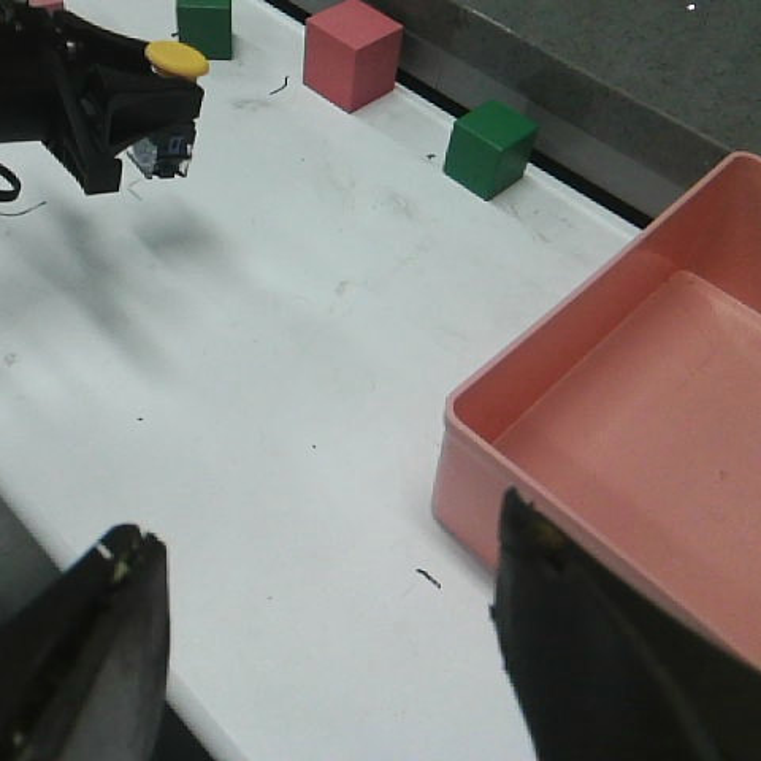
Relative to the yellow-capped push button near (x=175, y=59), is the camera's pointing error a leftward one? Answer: no
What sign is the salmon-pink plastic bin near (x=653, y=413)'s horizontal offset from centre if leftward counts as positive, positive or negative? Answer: negative
